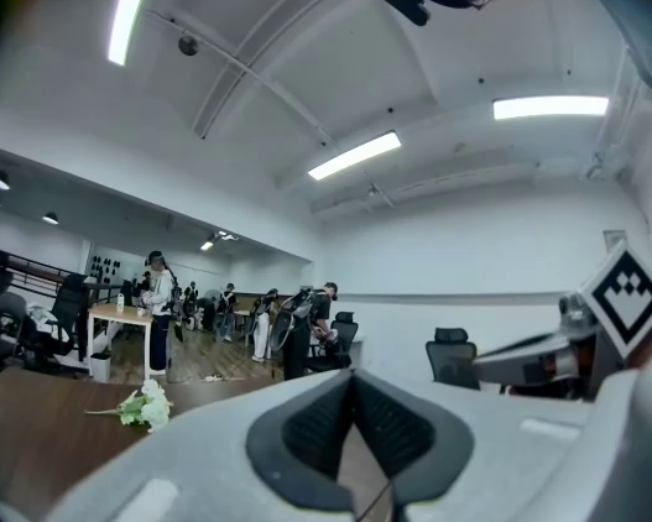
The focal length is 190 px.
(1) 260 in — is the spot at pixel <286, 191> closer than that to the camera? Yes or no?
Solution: Yes.
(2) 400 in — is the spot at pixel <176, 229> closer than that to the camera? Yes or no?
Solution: Yes.
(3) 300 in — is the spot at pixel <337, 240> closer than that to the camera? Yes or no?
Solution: Yes.
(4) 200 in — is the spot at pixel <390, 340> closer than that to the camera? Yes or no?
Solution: Yes.
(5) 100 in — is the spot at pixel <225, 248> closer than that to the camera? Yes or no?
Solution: No.
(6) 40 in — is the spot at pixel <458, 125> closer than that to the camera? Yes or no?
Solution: No.
